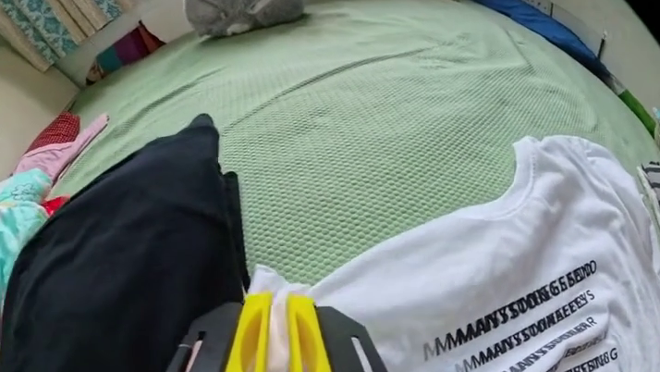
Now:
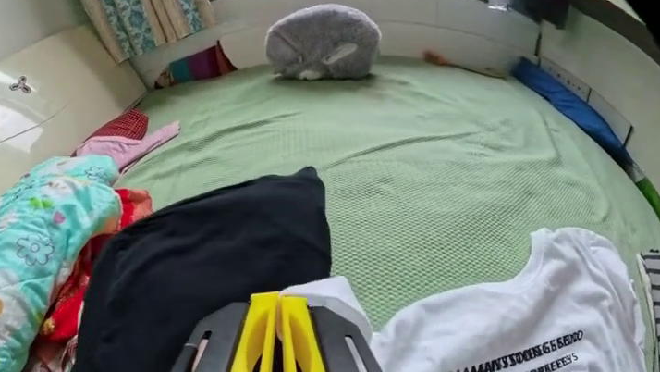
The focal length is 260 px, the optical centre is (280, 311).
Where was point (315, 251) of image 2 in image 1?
[197, 217]
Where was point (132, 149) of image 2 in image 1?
[65, 153]
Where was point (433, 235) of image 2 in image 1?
[387, 163]
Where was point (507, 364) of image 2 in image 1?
[507, 317]
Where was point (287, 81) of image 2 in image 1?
[215, 41]
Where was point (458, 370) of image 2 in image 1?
[436, 339]
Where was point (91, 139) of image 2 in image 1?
[25, 155]
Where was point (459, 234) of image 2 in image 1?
[421, 157]
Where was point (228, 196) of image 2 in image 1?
[107, 179]
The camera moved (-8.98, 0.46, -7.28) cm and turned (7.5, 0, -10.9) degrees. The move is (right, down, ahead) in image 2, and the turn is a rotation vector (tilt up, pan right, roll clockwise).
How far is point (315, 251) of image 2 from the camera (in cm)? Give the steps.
Match in image 1: (197, 217)
Lens distortion: small
Without the rotation = (197, 217) rotated by (-7.5, 0, 10.9) degrees = (216, 241)
Shift in x = 216 − 315 = -99 px
Pixels from centre = 216 − 280 = -64 px
Depth = (focal length × move right − pixels from centre × move ahead) / shift = (260 × (-8.98) − (-64) × (-7.28)) / (-99) = (-2334.8 − 465.92) / (-99) = -2800.72 / (-99) = 28.3 cm
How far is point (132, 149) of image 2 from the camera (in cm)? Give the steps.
Match in image 1: (65, 153)
Lens distortion: too large to triangulate
Depth by eye ≈ 76.3 cm
